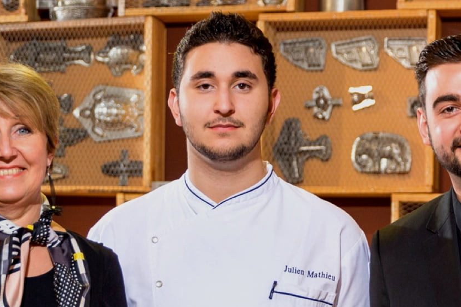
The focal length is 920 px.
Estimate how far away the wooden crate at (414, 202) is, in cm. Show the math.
Opposite edges: (390, 221), (441, 194)
Real size ≈ 21.6 cm
Apparent size = √((441 − 390)² + (221 − 194)²) = 58 px
Depth = focal length × real size ÷ apparent size = 920 × 21.6 ÷ 58 = 342.6 cm
